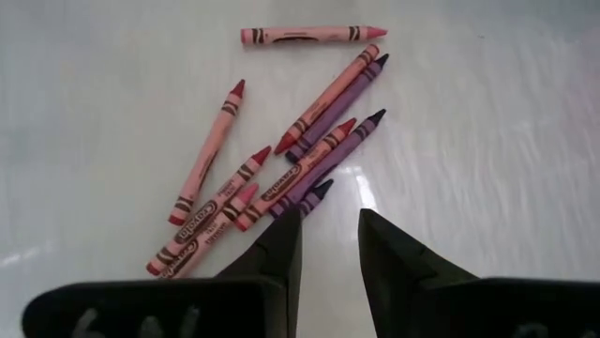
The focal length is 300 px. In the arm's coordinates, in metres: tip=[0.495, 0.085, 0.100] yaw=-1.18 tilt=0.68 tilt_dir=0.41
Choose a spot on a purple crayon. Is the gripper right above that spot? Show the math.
Purple crayon: at (302, 199)
Where the gripper would land: (321, 239)
Error right in the picture ~ -0.011 m
Error up in the picture ~ 0.022 m
Picture right, in the arm's axes = (cos(yaw), sin(yaw)) = (cos(-1.18), sin(-1.18)) = (0.381, -0.925)
Picture up, in the arm's axes = (-sin(yaw), cos(yaw)) = (0.925, 0.381)
Move = error right * picture right + error up * picture up = -0.011 * (0.381, -0.925) + 0.022 * (0.925, 0.381) = (0.016, 0.019) m
Goal = tip + move = (0.495, 0.085) + (0.016, 0.019) = (0.511, 0.104) m
Distance to move = sqrt(0.016**2 + 0.019**2) = 0.025 m
Lined up (within 0.02 m)? 0.025 >= 0.02, so no
